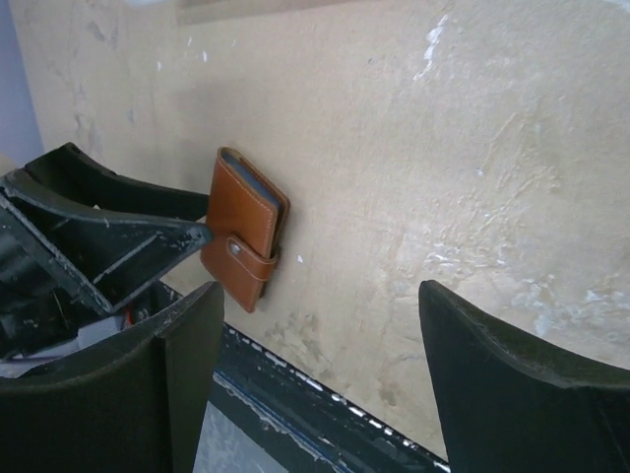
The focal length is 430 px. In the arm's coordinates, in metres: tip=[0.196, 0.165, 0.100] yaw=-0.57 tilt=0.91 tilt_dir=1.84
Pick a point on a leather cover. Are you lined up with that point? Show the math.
Leather cover: at (248, 202)
Where the gripper would land if it went straight down: (451, 229)
Gap right in the picture ≈ -0.140 m
Gap up in the picture ≈ -0.008 m, after correcting for the viewing angle (in raw pixels, the point is above the landing spot)
Picture right, in the arm's axes = (cos(yaw), sin(yaw)) = (cos(-0.57), sin(-0.57)) = (0.842, -0.540)
Picture up, in the arm's axes = (-sin(yaw), cos(yaw)) = (0.540, 0.842)
Move = gap right * picture right + gap up * picture up = -0.140 * (0.842, -0.540) + (-0.008) * (0.540, 0.842) = (-0.122, 0.069) m
Target = tip + move = (0.196, 0.165) + (-0.122, 0.069) = (0.074, 0.234) m
Length of the move = sqrt((-0.122)^2 + 0.069^2) = 0.140 m
Lined up (within 0.02 m)? 0.140 >= 0.02, so no
